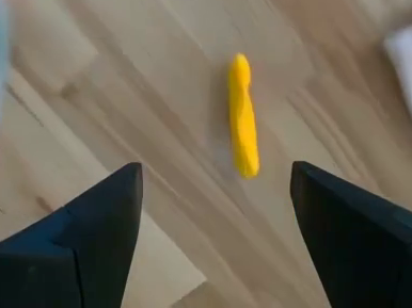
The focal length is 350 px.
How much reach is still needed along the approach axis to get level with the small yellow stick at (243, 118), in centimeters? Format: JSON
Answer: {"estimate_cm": 7.8}
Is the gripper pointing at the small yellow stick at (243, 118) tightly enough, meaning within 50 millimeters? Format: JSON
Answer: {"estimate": true}
